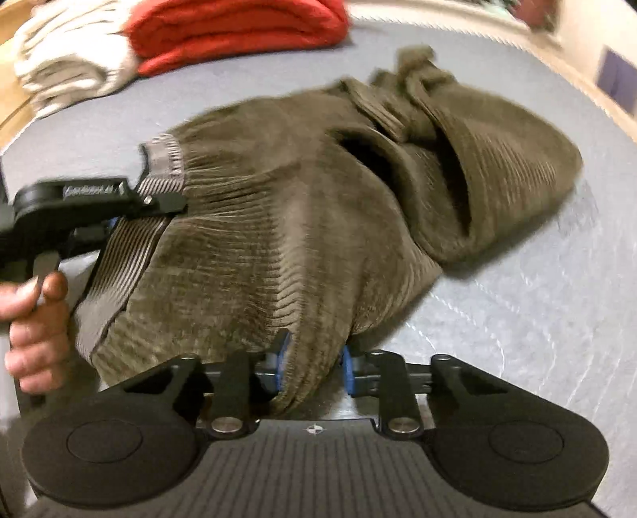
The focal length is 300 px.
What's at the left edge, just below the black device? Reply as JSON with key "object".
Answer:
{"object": "human hand"}
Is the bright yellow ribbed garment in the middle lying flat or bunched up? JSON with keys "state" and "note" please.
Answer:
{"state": "bunched up", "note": "the ribbed garment is olive-brown, not bright yellow"}
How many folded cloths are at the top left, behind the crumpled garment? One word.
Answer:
Two
what is distance between the folded red blanket seen at (238, 27) and the olive corduroy pants seen at (318, 207)
(Unit: centimeters) Just the number.
Answer:
65.5
